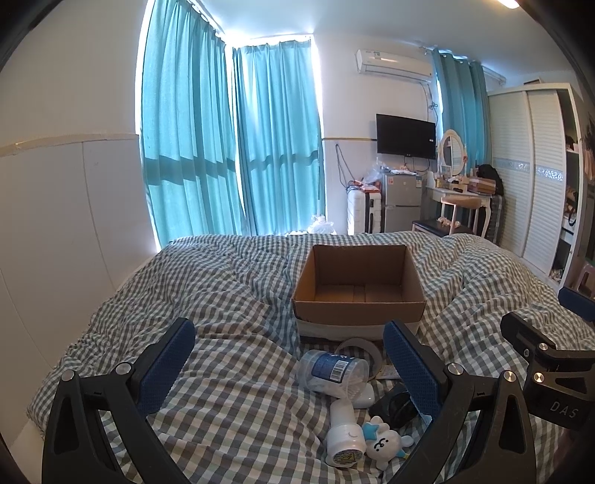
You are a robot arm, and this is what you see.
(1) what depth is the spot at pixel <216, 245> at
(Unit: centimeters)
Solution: 82.1 centimeters or so.
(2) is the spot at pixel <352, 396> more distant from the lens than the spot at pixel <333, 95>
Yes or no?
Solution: No
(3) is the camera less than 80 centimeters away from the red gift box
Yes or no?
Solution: This image doesn't seem to have a red gift box in it.
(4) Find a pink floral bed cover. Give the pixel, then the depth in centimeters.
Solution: I can't find the pink floral bed cover in this picture.
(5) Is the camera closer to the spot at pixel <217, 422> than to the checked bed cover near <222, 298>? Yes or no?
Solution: Yes
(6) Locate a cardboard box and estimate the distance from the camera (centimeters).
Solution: <359, 287>, 52.6 centimeters
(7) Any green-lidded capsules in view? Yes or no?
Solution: No
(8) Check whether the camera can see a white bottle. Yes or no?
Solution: Yes
